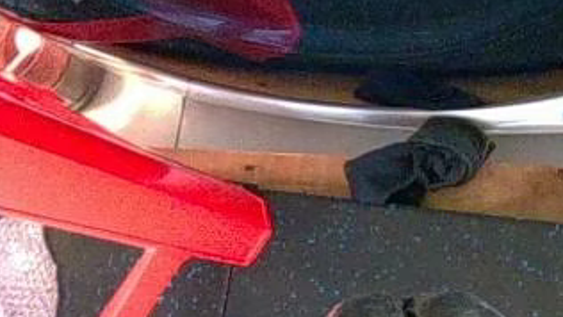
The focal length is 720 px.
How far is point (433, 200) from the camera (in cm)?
69.3
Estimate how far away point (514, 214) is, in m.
0.668
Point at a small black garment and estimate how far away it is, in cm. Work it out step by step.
Location: (446, 154)
Endpoints: (353, 198), (482, 133)
Span in the image = √((482 − 353)² + (198 − 133)²) = 144 px
True span ≈ 13.5 cm
Depth = focal length × true span ÷ span in the image = 720 × 13.5 ÷ 144 = 67.5 cm
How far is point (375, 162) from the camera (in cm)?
68.2
